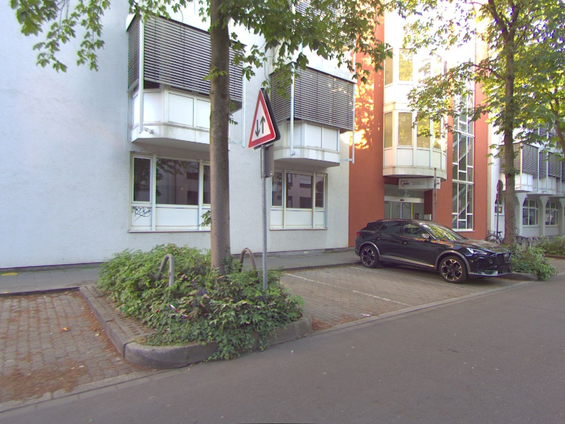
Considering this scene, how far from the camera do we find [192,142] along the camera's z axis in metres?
9.99

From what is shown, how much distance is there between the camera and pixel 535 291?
7.67 meters

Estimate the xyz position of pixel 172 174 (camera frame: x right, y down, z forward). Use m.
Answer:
(-4.51, -1.47, 14.16)

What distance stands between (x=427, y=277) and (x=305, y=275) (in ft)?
10.4

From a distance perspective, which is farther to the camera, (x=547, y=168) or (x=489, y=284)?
(x=547, y=168)

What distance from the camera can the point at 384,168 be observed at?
16269mm

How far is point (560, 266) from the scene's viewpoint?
460 inches

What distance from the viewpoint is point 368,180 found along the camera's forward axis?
15948mm

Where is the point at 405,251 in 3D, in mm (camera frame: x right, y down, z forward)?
(3477, 1080, 9855)

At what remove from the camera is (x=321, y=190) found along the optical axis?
13864mm

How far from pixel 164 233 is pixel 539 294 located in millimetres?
9235

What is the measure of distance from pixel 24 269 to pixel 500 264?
448 inches

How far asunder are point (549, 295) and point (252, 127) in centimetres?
674

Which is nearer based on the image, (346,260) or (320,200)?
(346,260)

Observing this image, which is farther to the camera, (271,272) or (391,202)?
(391,202)

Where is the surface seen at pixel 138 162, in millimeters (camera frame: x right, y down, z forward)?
(-5566, -1846, 13392)

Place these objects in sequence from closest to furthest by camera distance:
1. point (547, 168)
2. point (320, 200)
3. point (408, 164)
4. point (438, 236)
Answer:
point (438, 236) < point (320, 200) < point (408, 164) < point (547, 168)

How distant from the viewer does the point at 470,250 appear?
848 centimetres

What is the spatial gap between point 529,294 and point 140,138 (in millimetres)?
9910

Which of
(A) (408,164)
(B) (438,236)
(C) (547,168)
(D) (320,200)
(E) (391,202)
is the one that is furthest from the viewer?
(C) (547,168)

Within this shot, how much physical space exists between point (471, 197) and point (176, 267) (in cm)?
2128

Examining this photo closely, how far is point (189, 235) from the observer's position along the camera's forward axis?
10505 mm

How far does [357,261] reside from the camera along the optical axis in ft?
37.9
